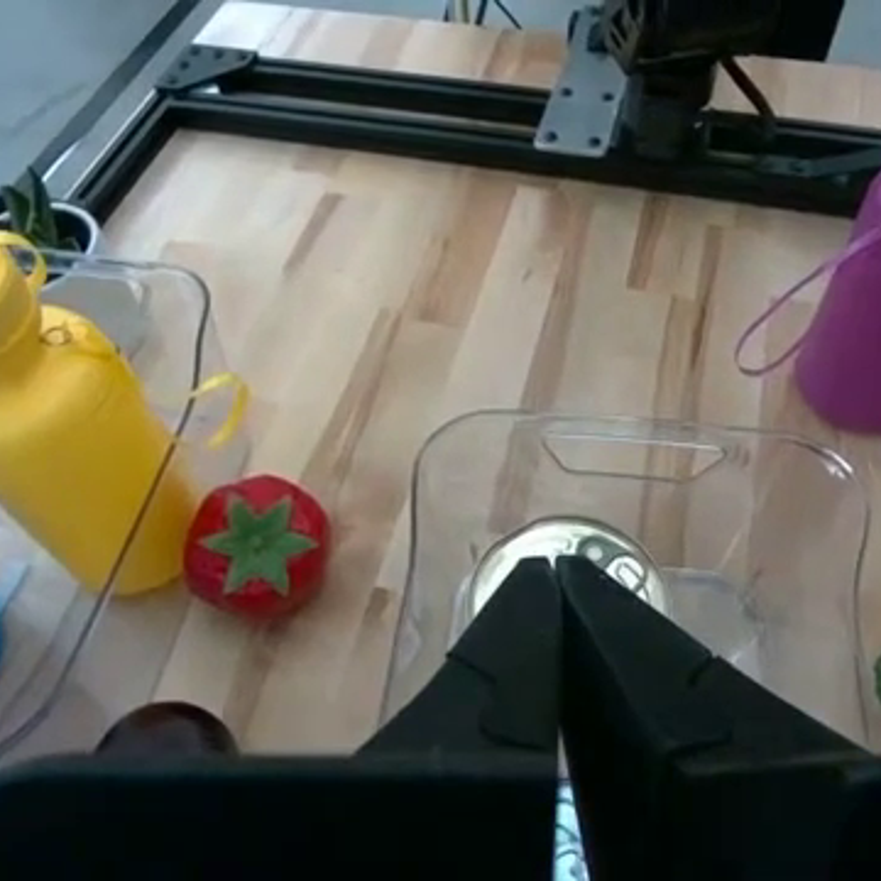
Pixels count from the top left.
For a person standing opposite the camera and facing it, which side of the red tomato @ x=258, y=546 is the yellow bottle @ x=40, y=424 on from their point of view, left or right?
right
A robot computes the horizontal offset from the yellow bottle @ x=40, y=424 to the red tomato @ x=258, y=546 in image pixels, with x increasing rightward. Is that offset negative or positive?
positive
